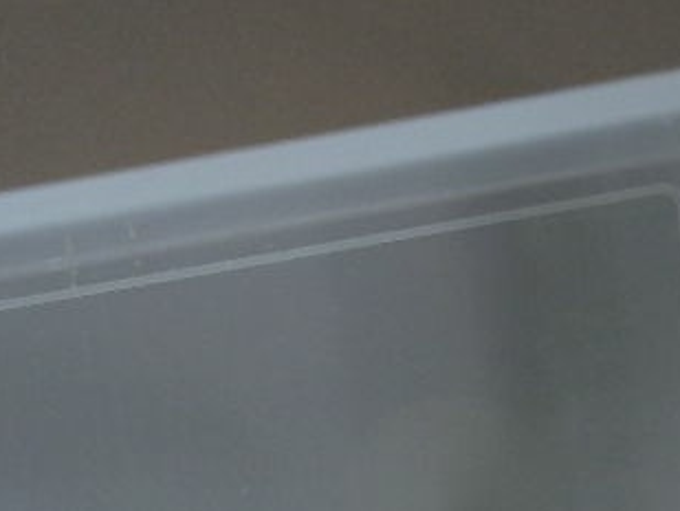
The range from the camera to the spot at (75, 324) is 21.6 cm.
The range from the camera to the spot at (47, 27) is 21.5 cm.
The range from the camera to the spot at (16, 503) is 21.7 cm.
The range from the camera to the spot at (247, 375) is 21.8 cm.
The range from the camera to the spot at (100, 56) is 21.5 cm.
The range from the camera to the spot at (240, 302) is 21.7 cm.
